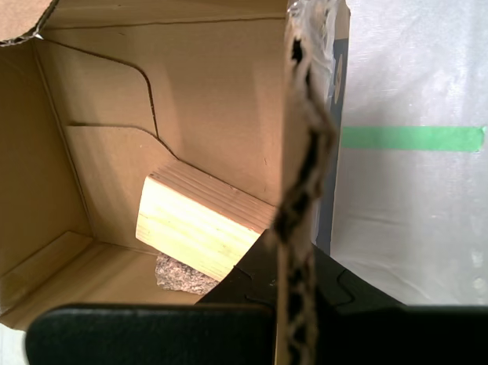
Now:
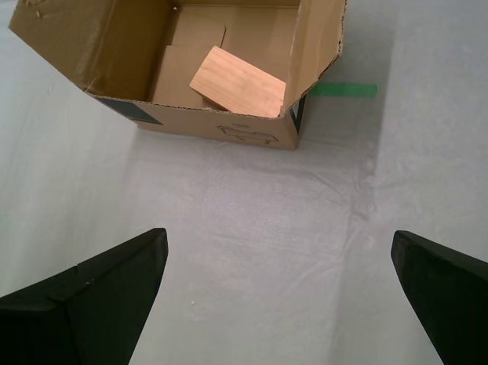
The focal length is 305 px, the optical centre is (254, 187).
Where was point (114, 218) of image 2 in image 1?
hidden
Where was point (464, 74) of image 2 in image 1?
out of view
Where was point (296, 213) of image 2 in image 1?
hidden
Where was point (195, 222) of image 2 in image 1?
hidden
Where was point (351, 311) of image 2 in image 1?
out of view
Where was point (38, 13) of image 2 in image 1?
out of view
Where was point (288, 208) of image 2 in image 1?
hidden
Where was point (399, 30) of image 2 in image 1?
out of view
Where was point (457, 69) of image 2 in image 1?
out of view
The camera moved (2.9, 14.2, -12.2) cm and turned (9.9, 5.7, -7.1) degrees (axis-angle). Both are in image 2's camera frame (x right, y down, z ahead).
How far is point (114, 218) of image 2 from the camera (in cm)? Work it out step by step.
Match in image 1: hidden, so can't triangulate
Depth by eye ~ 41.3 cm
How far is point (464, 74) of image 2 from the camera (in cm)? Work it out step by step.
Match in image 1: out of view, so can't triangulate
Depth by eye ~ 34.2 cm
